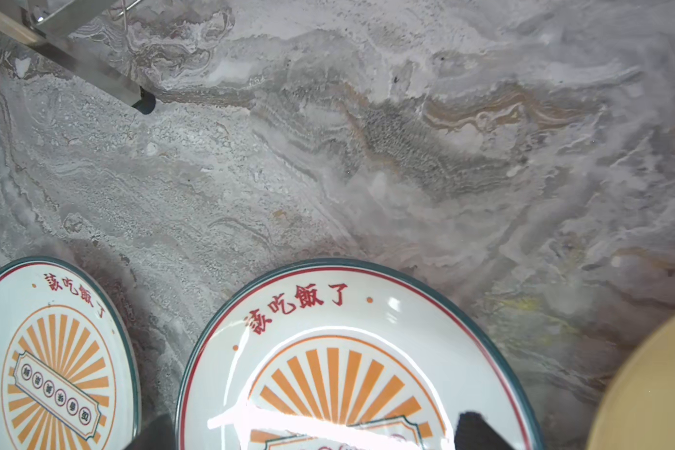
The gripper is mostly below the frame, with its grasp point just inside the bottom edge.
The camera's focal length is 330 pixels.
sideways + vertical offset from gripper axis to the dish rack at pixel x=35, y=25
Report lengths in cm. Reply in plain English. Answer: Needs 14.7 centimeters left and 10.7 centimeters up to point at the dish rack at pixel x=35, y=25.
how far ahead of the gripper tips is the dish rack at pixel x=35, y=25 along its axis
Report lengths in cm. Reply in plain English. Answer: Approx. 14.6 centimeters.
